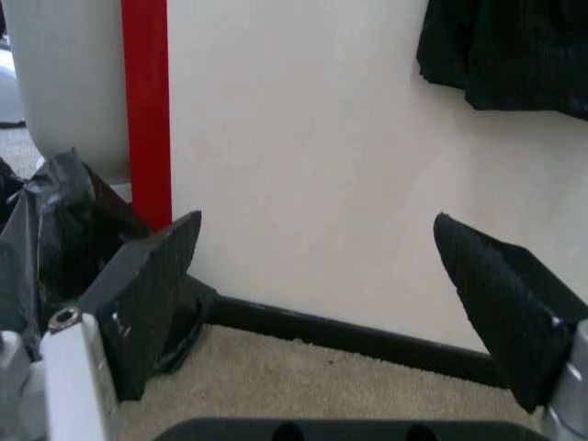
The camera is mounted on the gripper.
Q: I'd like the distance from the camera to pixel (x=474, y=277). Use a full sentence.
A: In this image, the depth of pixel (x=474, y=277) is roughly 3.9 inches.
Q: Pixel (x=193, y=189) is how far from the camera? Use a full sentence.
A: Pixel (x=193, y=189) sits 21.6 inches from the camera.
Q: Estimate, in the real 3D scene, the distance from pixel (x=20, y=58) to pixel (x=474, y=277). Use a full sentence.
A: A straight line from pixel (x=20, y=58) to pixel (x=474, y=277) would be 38.0 inches long.
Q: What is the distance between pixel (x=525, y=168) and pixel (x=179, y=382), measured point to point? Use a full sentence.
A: In the real scene, pixel (x=525, y=168) and pixel (x=179, y=382) are separated by 24.8 inches, point to point.
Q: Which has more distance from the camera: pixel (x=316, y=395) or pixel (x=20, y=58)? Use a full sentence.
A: Between pixel (x=316, y=395) and pixel (x=20, y=58), the one that lies farther from the camera is pixel (x=20, y=58).
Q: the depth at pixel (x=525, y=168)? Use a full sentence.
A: The depth of pixel (x=525, y=168) is 18.8 inches.
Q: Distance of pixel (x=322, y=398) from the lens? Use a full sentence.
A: Pixel (x=322, y=398) sits 20.6 inches from the camera.
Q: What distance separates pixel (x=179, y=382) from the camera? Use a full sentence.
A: The camera is separated from pixel (x=179, y=382) by 20.1 inches.
